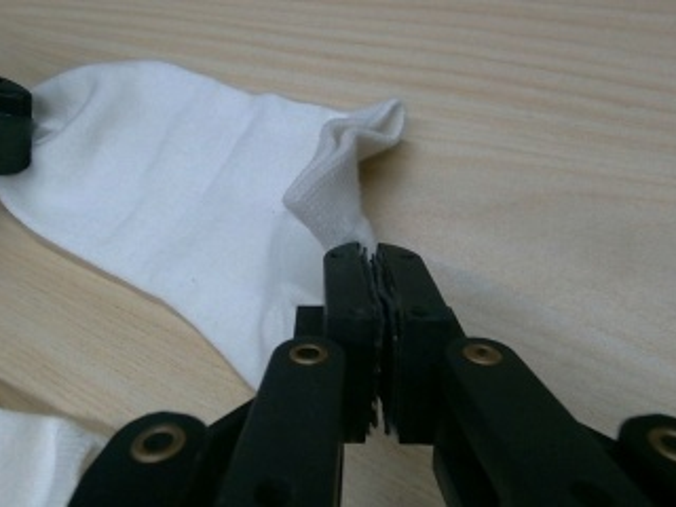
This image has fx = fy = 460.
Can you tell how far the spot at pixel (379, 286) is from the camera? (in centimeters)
approximately 9.1 cm
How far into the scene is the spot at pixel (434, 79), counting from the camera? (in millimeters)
approximately 157 mm
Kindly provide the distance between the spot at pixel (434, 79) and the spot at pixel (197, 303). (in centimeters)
approximately 10.7 cm
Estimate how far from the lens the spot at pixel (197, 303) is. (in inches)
approximately 5.2 in
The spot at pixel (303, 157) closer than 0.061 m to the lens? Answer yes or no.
no
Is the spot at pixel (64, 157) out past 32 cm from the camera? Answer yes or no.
no
